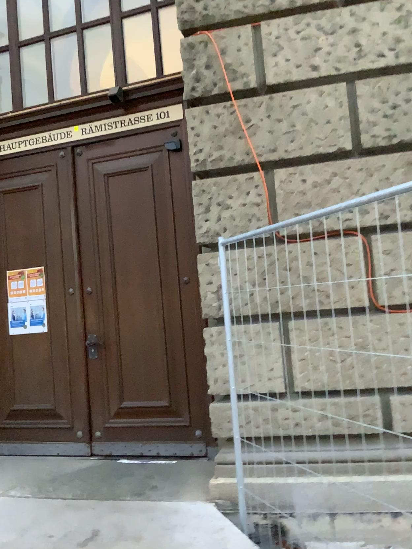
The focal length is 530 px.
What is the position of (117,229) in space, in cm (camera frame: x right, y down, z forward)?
(-78, -40, 465)

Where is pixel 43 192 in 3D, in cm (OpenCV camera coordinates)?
(-152, -77, 493)

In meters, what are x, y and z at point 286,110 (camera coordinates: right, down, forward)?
(0.53, -1.09, 3.45)

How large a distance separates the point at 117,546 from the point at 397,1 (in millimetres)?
3711

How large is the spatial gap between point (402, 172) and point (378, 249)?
58 centimetres

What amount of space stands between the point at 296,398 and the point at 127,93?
9.81ft

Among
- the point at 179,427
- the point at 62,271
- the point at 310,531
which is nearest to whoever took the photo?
the point at 310,531

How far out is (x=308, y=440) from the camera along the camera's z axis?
332 centimetres

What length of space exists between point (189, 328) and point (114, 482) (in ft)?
4.27

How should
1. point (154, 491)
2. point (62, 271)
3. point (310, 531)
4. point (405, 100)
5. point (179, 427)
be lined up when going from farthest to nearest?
1. point (62, 271)
2. point (179, 427)
3. point (154, 491)
4. point (405, 100)
5. point (310, 531)

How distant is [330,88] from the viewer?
11.1 feet

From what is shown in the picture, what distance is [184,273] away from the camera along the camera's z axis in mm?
4455

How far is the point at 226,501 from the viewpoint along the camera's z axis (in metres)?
3.39

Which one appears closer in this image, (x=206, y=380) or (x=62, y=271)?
(x=206, y=380)

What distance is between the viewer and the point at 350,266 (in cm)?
309

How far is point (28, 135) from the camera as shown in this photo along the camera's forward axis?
4.96 m

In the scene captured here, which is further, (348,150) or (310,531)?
(348,150)

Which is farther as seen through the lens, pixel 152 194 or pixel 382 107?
pixel 152 194

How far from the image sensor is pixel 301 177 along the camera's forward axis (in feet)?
11.2

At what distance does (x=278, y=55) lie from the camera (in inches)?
137

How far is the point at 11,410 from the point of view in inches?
198

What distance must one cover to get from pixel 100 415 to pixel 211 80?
2966 millimetres

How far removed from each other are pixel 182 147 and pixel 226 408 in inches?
85.1
